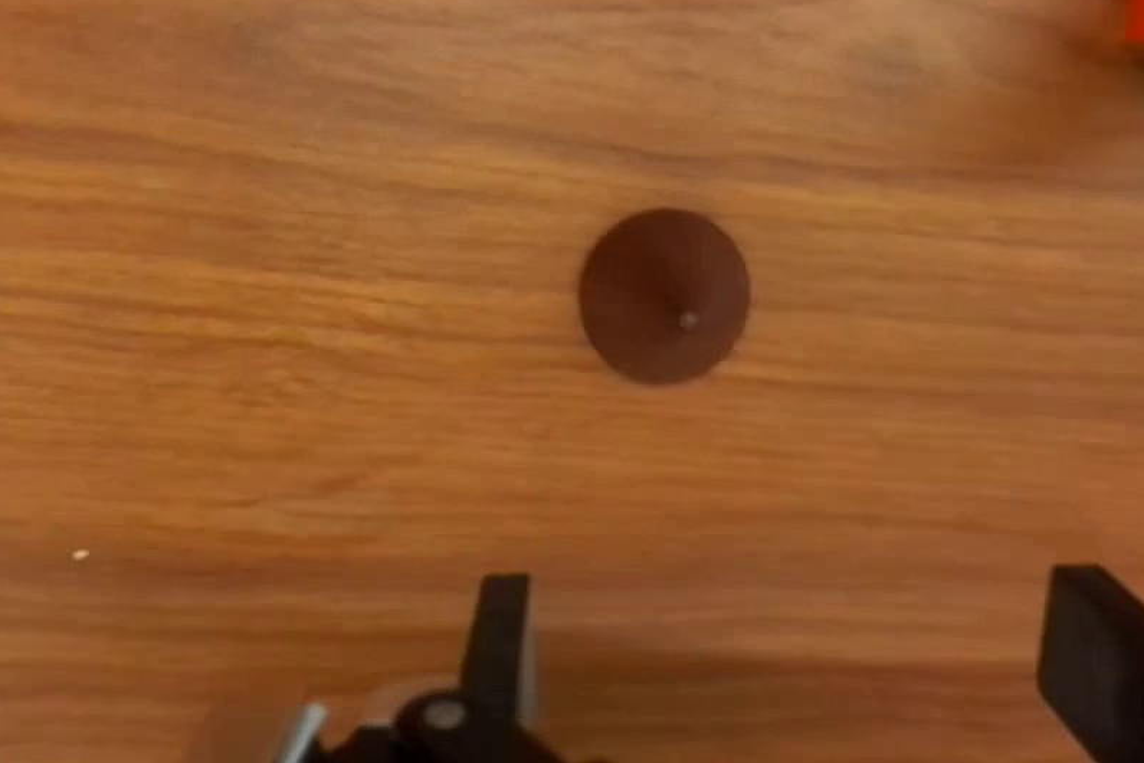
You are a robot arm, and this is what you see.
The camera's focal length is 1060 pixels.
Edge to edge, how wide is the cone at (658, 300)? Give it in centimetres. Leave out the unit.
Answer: 3.9
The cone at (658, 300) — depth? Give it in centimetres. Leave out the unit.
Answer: 23.9
